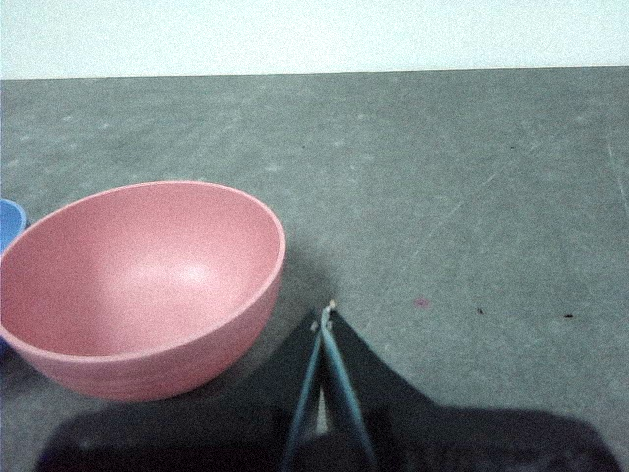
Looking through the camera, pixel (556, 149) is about 45.5 centimetres away.
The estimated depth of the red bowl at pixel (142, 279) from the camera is 30.3 centimetres.
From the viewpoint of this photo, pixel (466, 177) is 42.3 centimetres away.
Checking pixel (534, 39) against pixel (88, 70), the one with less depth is pixel (534, 39).
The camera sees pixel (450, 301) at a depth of 29.4 centimetres.
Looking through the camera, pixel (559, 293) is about 29.3 centimetres away.
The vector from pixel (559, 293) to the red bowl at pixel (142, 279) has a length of 27.9 centimetres.
